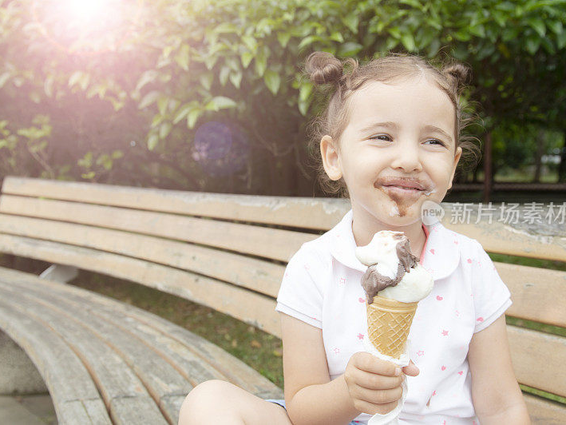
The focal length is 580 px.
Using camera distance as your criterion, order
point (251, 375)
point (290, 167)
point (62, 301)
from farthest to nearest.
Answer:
point (290, 167) > point (62, 301) > point (251, 375)

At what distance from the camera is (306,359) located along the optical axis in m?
1.52

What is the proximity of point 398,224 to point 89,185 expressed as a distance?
2.82 meters

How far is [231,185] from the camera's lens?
14.3 feet

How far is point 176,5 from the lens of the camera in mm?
3080

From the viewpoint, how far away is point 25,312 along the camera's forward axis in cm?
295

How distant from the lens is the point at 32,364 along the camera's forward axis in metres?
3.30

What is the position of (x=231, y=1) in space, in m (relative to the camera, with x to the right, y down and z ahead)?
(-0.25, -1.05, 2.87)

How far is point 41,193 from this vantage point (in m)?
4.02

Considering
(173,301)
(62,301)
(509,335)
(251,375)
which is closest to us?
(509,335)

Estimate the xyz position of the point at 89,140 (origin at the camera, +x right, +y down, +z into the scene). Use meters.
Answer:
(-1.48, -0.55, 4.41)

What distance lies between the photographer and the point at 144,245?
3287 mm

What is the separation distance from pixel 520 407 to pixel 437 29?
1.78m

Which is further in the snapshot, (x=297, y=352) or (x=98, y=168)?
(x=98, y=168)

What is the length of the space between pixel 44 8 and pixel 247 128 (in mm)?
1491

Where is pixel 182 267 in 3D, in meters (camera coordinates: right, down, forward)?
(-0.52, 0.28, 3.00)

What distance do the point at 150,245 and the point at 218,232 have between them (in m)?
0.62

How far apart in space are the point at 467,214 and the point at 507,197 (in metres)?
12.0

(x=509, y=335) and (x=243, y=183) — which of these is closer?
(x=509, y=335)

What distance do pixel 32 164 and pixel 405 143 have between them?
13.4 ft

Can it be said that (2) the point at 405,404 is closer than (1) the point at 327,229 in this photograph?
Yes

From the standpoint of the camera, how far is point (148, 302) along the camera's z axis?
190 inches

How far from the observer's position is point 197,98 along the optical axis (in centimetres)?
316
